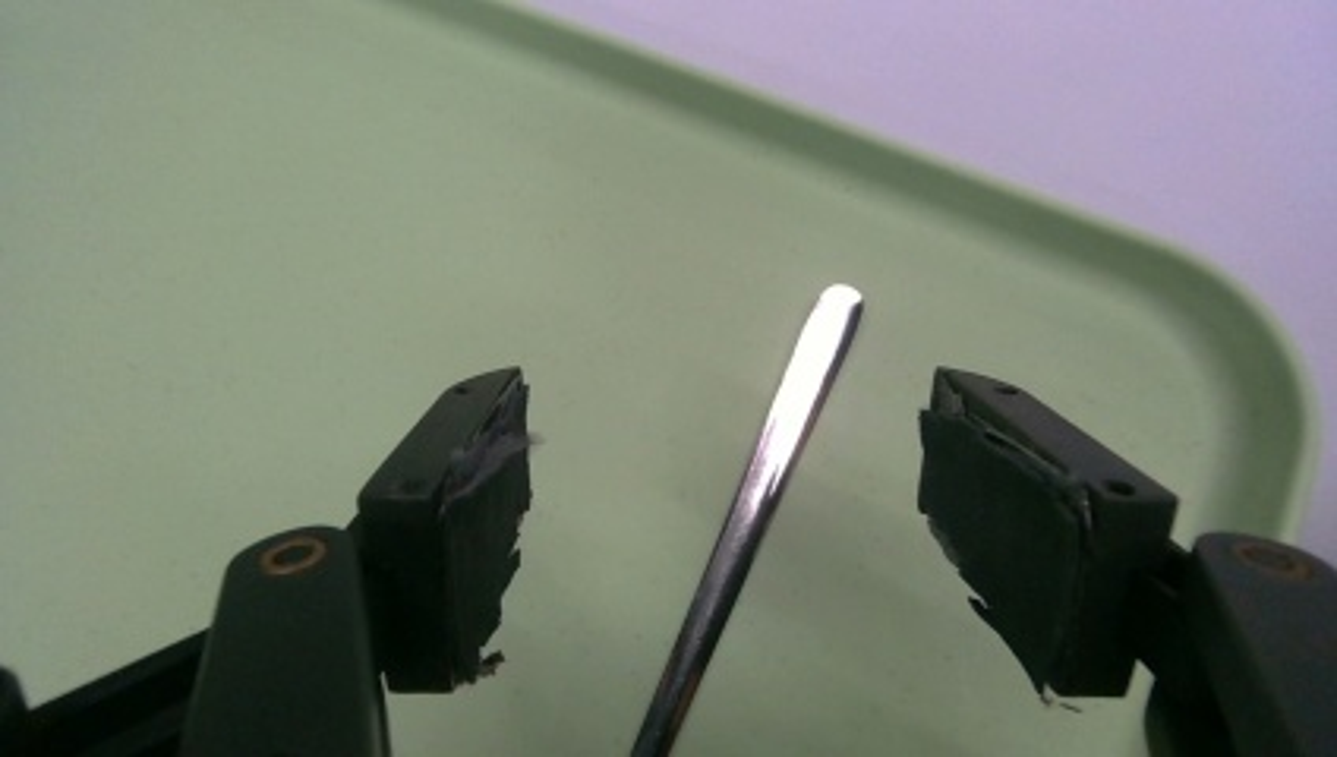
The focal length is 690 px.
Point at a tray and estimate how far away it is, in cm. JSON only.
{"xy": [361, 200], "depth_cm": 17.3}
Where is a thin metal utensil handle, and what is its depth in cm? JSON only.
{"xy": [834, 323], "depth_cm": 15.0}
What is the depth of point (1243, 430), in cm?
13.2
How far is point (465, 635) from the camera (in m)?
0.074
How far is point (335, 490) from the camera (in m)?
0.147
